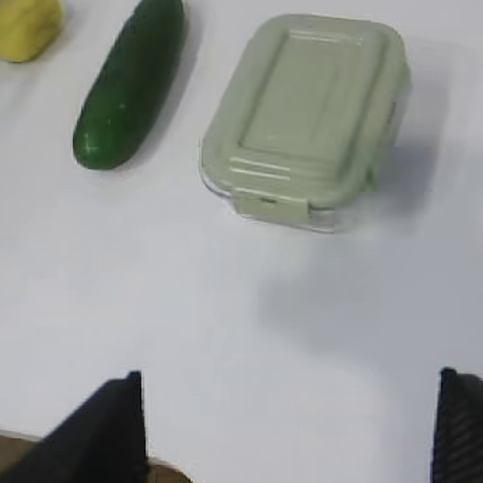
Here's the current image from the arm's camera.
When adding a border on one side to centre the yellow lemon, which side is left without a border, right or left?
Right

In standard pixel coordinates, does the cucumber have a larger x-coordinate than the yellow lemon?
Yes

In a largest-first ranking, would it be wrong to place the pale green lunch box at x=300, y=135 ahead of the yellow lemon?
No

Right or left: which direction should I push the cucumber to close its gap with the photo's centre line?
Right

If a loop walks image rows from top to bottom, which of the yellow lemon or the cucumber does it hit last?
The cucumber

